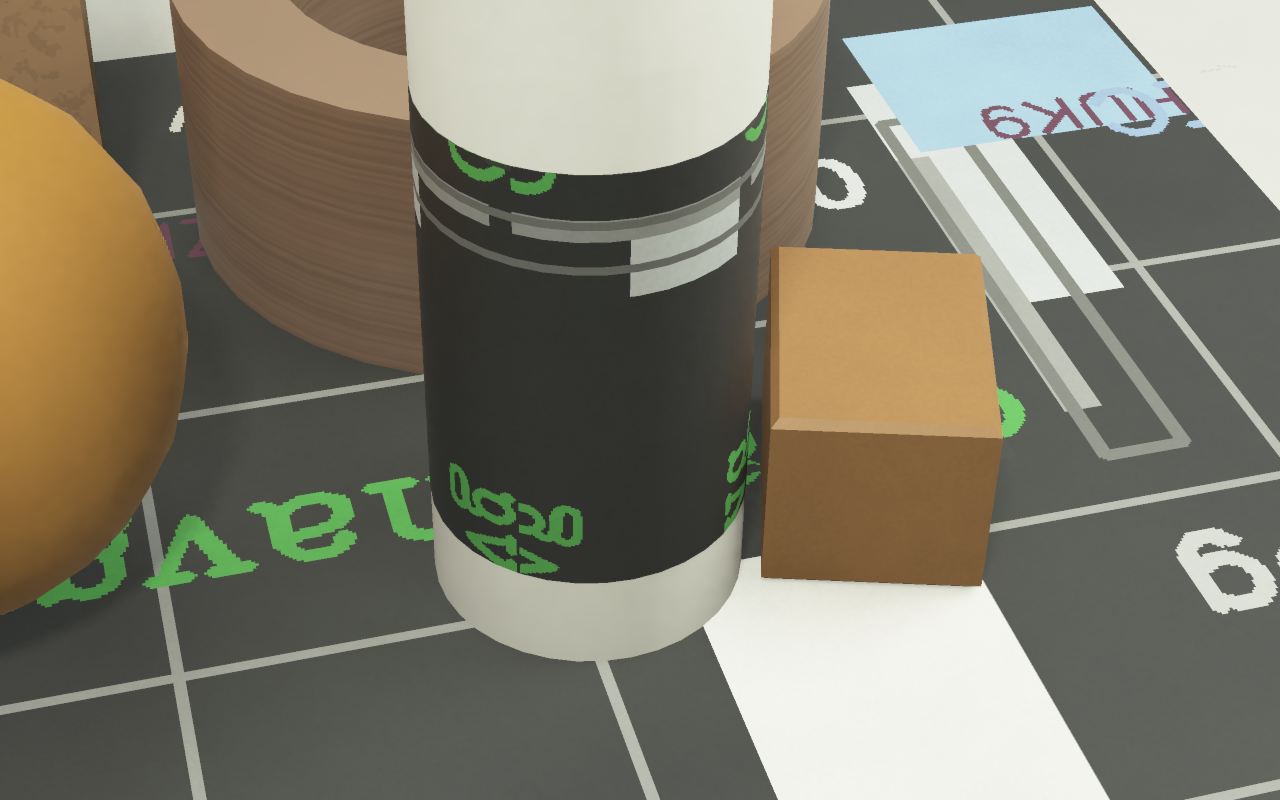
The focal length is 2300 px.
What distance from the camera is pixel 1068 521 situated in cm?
34.7

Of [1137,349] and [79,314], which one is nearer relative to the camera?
[79,314]

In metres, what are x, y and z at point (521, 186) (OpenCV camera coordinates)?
(-0.014, -0.025, 0.274)

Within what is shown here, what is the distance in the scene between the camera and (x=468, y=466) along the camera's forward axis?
30.8cm

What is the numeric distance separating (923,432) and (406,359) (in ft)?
0.311

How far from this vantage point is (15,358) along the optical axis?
28.4 cm

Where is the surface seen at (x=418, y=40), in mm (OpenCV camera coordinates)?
(-26, -43, 274)

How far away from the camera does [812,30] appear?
0.370 metres

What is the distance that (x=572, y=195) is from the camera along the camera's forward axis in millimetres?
273

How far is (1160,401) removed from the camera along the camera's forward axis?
0.370 m

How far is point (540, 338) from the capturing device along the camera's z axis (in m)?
0.287

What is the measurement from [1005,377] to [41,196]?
16.0 cm

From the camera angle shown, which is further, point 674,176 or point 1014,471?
point 1014,471

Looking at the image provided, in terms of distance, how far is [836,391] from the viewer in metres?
0.322

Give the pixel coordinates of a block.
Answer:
[877, 418]

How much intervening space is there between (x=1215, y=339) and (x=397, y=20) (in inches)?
6.30

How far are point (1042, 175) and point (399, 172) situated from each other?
0.433 feet
